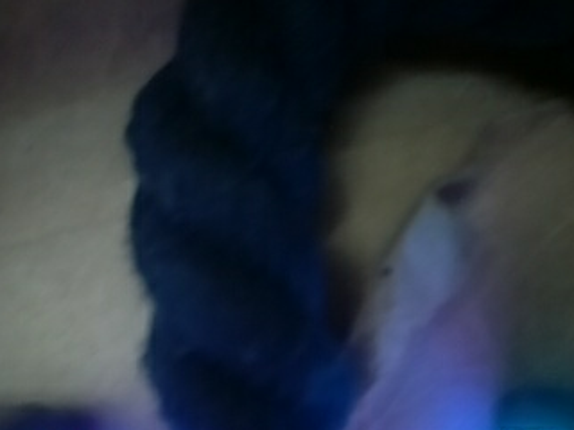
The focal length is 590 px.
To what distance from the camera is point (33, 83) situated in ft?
0.20

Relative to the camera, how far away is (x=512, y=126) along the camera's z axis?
0.200ft

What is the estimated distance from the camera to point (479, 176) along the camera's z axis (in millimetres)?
61

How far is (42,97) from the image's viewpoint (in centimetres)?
6.1

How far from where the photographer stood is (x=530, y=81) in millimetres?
61

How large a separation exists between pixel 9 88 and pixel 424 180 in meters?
0.04

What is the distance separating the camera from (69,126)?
62 mm

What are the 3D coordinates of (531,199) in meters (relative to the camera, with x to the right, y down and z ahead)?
(0.025, -0.002, 0.061)

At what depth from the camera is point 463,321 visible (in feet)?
0.20

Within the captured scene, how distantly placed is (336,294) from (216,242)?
0.062ft

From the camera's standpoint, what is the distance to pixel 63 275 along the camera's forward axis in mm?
59

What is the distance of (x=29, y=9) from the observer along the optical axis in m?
0.06

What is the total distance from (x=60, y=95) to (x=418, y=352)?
46mm

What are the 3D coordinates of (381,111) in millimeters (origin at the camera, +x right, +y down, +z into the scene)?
(10, -11, 62)

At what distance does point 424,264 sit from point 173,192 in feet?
0.09

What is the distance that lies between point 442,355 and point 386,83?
0.03m

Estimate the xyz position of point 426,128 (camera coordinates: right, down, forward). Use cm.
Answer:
(1.4, -0.9, 6.1)
